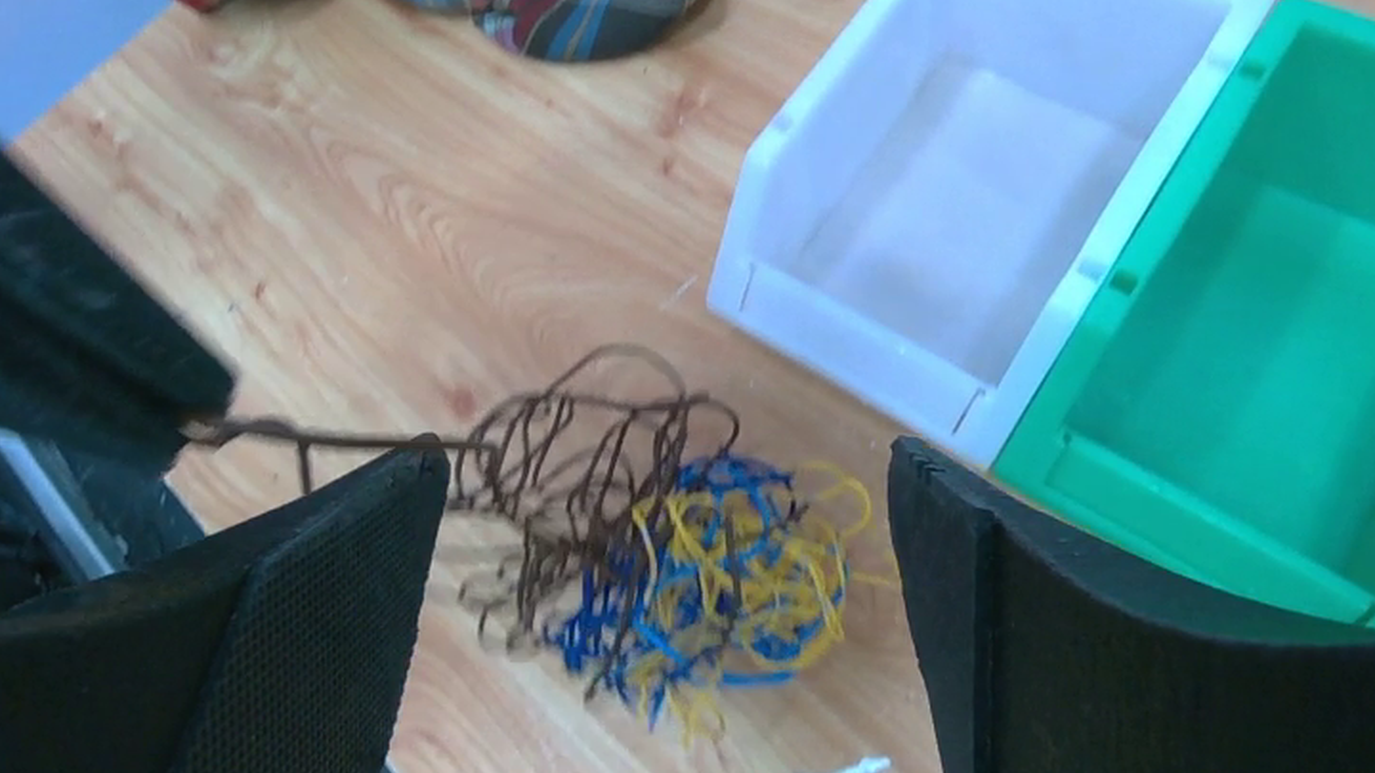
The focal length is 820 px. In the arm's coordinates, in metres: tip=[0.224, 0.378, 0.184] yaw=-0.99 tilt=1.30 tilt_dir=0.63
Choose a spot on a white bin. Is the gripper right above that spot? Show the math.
White bin: pixel (959, 161)
Spot straight below the gripper: (765, 597)
Gap right in the picture ~ 0.090 m
Gap up in the picture ~ 0.179 m
Picture right, in the arm's axes = (cos(yaw), sin(yaw)) = (cos(-0.99), sin(-0.99)) = (0.549, -0.836)
Picture up, in the arm's axes = (-sin(yaw), cos(yaw)) = (0.836, 0.549)
Move = gap right * picture right + gap up * picture up = 0.090 * (0.549, -0.836) + 0.179 * (0.836, 0.549) = (0.199, 0.023) m
Goal = tip + move = (0.224, 0.378) + (0.199, 0.023) = (0.423, 0.401) m
Distance to move = sqrt(0.199**2 + 0.023**2) = 0.200 m
Lined up (within 0.02 m)? 0.200 >= 0.02, so no
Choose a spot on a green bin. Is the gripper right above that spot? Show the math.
Green bin: pixel (1267, 432)
Spot straight below the gripper: (765, 597)
Gap right in the picture ~ 0.182 m
Gap up in the picture ~ 0.053 m
Picture right, in the arm's axes = (cos(yaw), sin(yaw)) = (cos(-0.99), sin(-0.99)) = (0.549, -0.836)
Picture up, in the arm's axes = (-sin(yaw), cos(yaw)) = (0.836, 0.549)
Move = gap right * picture right + gap up * picture up = 0.182 * (0.549, -0.836) + 0.053 * (0.836, 0.549) = (0.144, -0.123) m
Goal = tip + move = (0.224, 0.378) + (0.144, -0.123) = (0.368, 0.255) m
Distance to move = sqrt(0.144**2 + (-0.123)**2) = 0.189 m
Lined up (within 0.02 m)? 0.189 >= 0.02, so no
